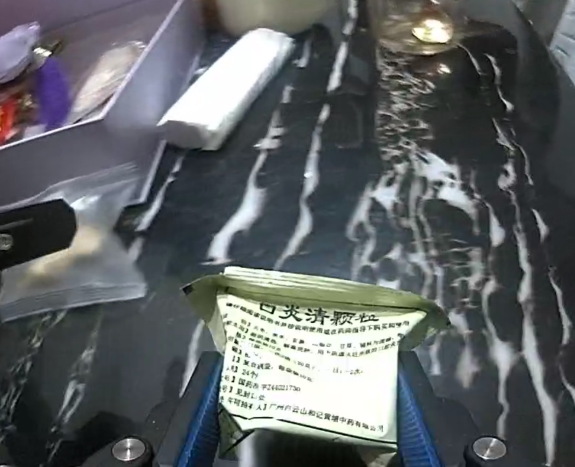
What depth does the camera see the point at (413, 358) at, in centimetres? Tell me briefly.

From the viewpoint of this photo, the point at (413, 358) is 11.1 cm away.

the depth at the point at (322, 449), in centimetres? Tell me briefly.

Measured from the camera, the point at (322, 449) is 13.9 cm away.

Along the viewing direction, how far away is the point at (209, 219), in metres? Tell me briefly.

The camera sees the point at (209, 219) at a depth of 0.224 m.

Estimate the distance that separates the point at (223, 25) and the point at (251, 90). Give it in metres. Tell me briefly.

Measured in 3D, the distance from the point at (223, 25) to the point at (251, 90) is 0.128 m.

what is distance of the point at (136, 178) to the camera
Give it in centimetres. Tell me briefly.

The point at (136, 178) sits 23.8 cm from the camera.

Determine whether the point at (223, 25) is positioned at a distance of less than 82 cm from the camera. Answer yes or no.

yes

